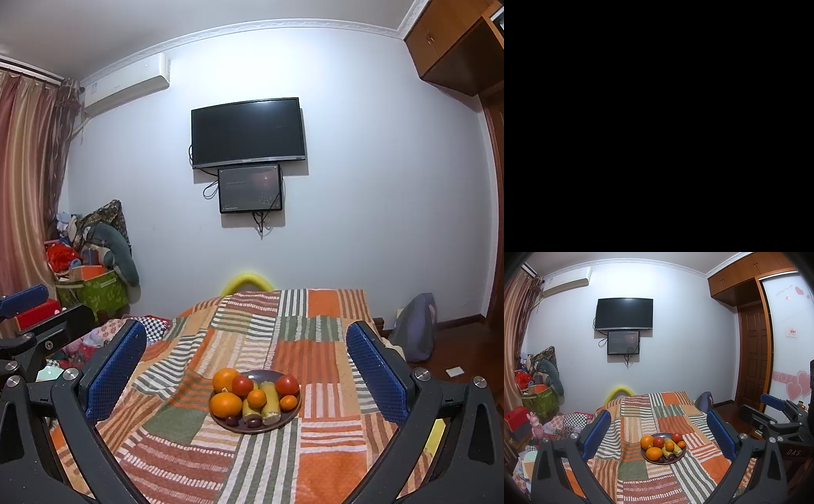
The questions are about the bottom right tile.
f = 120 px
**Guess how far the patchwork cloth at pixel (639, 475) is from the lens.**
Around 30.8 centimeters

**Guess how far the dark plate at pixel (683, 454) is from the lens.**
Around 39.9 centimeters

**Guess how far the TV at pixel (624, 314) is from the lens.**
Around 128.1 centimeters

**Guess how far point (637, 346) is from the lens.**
Around 139.5 centimeters

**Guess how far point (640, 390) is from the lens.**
Around 158.9 centimeters

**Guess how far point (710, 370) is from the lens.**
Around 186.7 centimeters

